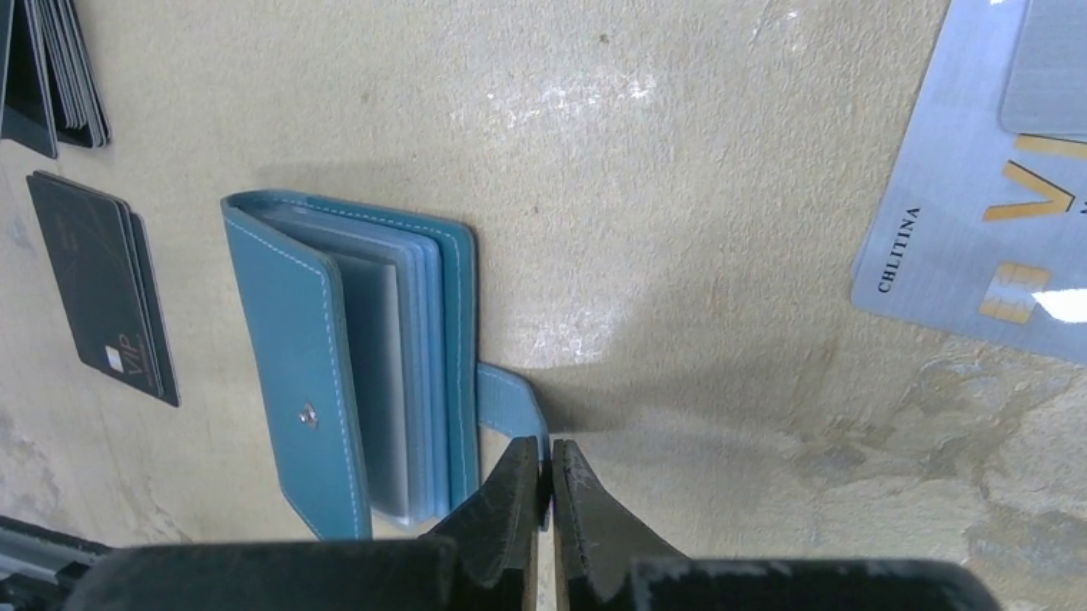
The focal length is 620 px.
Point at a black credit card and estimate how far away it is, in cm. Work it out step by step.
Pixel: (87, 225)
Endpoints: (78, 185), (138, 388)
Apparent size = √((138 - 78)² + (388 - 185)²) = 212 px
Real size ≈ 8.8 cm
Distance = focal length × real size / apparent size = 620 × 8.8 / 212 = 25.7 cm
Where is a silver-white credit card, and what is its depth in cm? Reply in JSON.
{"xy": [1006, 255], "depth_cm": 11.6}
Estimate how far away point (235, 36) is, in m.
0.17
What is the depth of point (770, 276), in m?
0.14
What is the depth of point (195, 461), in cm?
27.9
